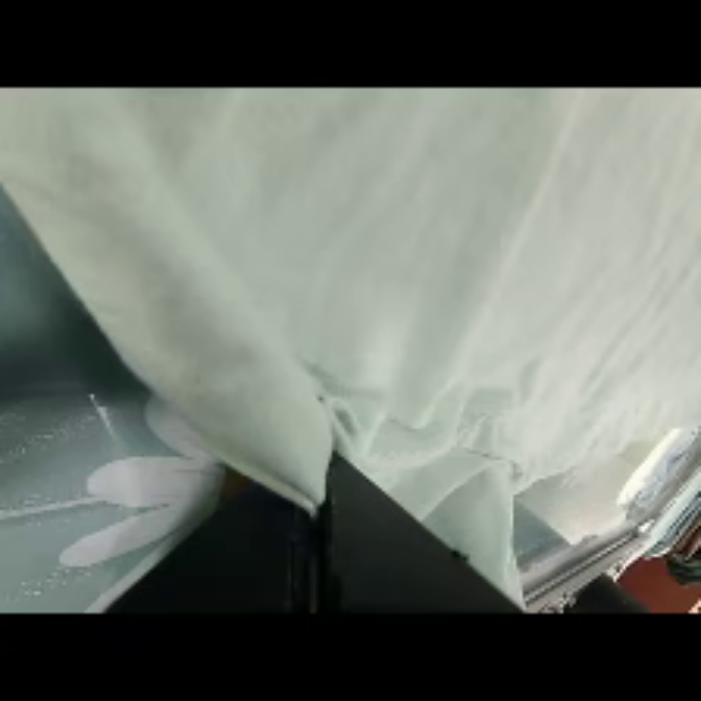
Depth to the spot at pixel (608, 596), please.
66.0 centimeters

